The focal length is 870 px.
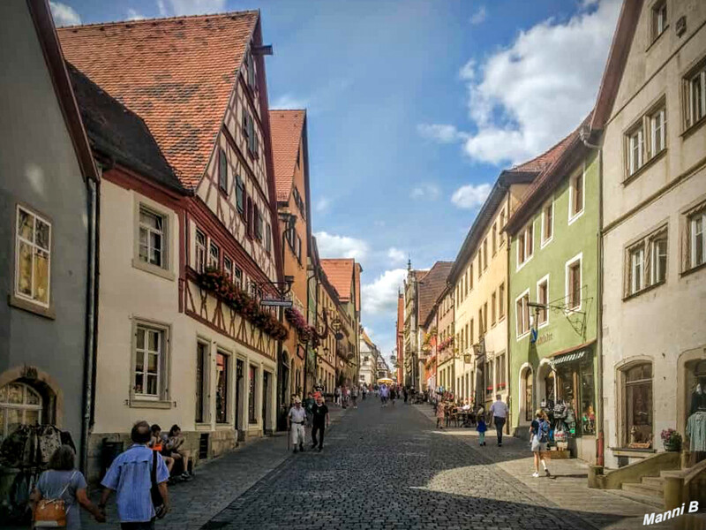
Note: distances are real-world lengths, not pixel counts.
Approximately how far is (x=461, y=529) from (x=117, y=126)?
1147cm

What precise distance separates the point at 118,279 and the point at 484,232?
81.3ft

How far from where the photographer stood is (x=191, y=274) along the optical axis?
62.9ft

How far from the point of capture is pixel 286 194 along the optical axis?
34562 mm

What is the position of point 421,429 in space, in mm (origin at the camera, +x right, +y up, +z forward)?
(2648, -6372, 33656)

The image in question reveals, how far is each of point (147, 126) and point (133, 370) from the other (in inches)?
273

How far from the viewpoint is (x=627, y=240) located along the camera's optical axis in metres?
18.4

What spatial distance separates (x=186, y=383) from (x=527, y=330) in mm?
13564

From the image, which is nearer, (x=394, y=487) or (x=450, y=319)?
(x=394, y=487)

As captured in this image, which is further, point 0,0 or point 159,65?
point 159,65

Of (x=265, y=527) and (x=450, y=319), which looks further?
(x=450, y=319)

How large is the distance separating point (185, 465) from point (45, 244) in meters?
5.53

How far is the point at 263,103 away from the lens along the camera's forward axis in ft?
92.2

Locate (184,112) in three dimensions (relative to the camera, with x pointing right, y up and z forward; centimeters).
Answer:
(-419, 378, 2158)

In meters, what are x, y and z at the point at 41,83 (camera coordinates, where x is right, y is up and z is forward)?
(-4.65, 2.70, 12.95)

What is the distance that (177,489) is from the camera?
15086 mm

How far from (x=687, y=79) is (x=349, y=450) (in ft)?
43.1

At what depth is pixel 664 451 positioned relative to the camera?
599 inches

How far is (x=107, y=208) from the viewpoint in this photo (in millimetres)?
15797

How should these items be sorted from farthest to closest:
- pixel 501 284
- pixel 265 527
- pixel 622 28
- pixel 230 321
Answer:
pixel 501 284, pixel 230 321, pixel 622 28, pixel 265 527

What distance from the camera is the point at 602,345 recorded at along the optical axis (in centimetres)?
1983

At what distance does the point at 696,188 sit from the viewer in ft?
49.3

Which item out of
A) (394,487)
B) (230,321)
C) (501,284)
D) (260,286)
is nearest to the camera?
(394,487)
